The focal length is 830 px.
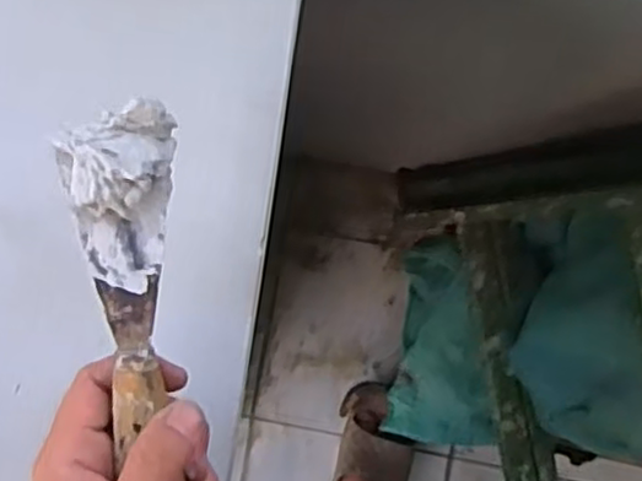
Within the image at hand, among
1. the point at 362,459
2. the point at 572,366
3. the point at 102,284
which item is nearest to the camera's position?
the point at 102,284

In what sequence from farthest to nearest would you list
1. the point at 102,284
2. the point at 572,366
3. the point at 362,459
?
the point at 362,459 > the point at 572,366 > the point at 102,284

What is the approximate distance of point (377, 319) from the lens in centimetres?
130.4

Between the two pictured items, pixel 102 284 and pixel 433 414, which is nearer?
pixel 102 284

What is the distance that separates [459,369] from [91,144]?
0.904 metres

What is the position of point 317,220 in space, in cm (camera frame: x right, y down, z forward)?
(-1.2, -3.1, 133.0)

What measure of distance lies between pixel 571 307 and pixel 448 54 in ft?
1.467

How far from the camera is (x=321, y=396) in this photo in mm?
1281

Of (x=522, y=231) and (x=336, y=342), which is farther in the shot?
(x=336, y=342)

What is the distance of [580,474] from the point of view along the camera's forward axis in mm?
1335

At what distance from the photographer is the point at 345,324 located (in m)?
1.310

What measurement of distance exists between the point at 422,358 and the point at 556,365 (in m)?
0.248

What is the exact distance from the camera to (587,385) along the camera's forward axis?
97.0cm

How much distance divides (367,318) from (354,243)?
117 mm

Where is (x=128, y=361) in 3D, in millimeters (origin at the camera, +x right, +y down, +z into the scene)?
(-77, 48, 323)

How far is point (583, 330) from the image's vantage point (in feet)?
3.107

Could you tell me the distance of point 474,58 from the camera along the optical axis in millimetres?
1217

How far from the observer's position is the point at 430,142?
1.293m

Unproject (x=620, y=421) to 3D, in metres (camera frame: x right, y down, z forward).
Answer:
(0.319, 0.200, 0.986)

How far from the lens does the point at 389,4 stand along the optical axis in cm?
123.3

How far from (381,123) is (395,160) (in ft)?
0.199

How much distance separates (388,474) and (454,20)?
65.1 cm
